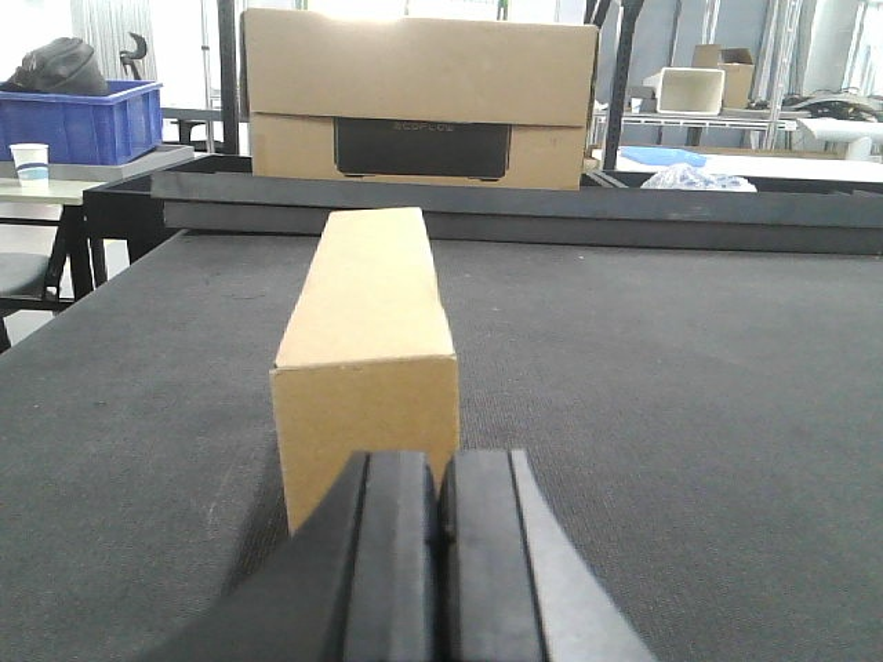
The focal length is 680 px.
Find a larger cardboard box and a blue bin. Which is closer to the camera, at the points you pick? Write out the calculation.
Larger cardboard box: at (421, 98), depth: about 93.1 cm
Blue bin: at (83, 119), depth: about 153.2 cm
Depths: 93.1 < 153.2
Answer: larger cardboard box
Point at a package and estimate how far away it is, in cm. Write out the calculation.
Pixel: (366, 345)
Edge pixels: (270, 378), (455, 354)
Size in the image = sqrt((455 - 270)^2 + (378 - 354)^2) = 187 px
Actual size: about 6.4 cm
Depth = focal length * actual size / size in the image = 680 * 6.4 / 187 = 23.3 cm
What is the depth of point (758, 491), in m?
0.41
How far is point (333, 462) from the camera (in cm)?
26.9
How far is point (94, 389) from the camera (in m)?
0.51
